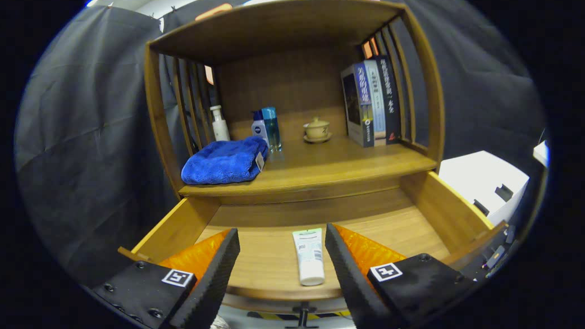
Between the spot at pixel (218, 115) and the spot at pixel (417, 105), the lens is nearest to the spot at pixel (417, 105).
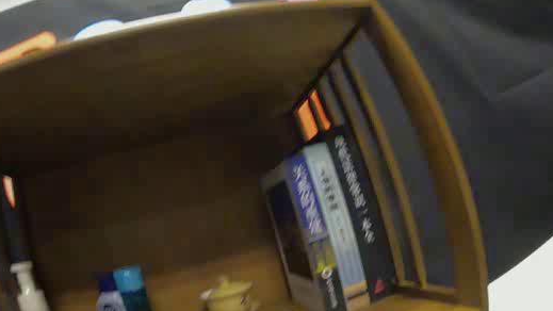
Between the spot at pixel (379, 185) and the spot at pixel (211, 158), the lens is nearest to the spot at pixel (379, 185).
